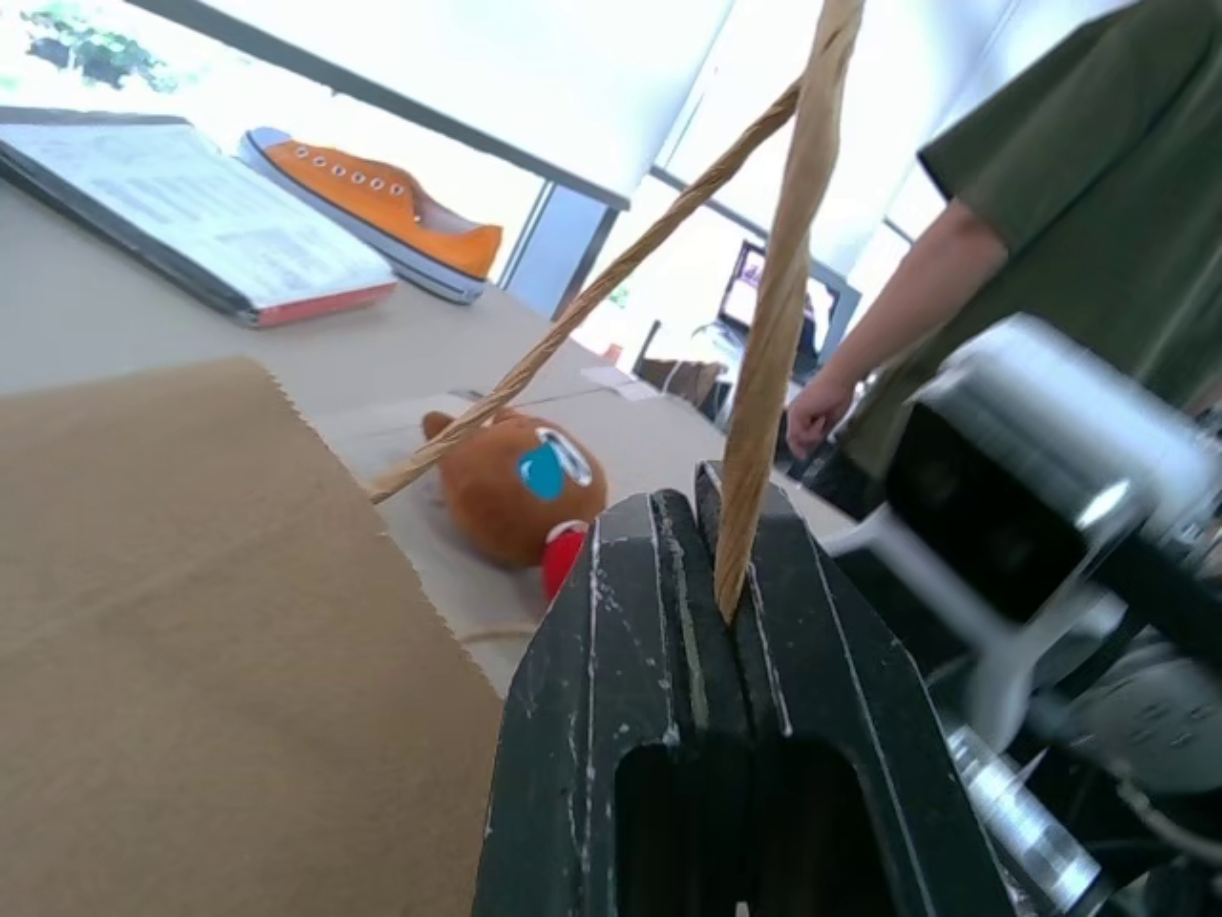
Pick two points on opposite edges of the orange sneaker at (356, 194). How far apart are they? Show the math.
True span ~ 24.9 cm
Endpoints: (250, 132), (488, 273)
Apparent span = sqrt((488 - 250)**2 + (273 - 132)**2) = 277 px
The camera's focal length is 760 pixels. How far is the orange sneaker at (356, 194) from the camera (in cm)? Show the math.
Distance from the camera = focal length * true span / apparent span = 760 * 24.9 / 277 = 68.3 cm
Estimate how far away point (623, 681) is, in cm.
6.0
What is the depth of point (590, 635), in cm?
6.4
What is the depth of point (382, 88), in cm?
90.3
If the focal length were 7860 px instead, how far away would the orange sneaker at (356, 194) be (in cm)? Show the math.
Distance from the camera = focal length * true span / apparent span = 7860 * 24.9 / 277 = 706.5 cm
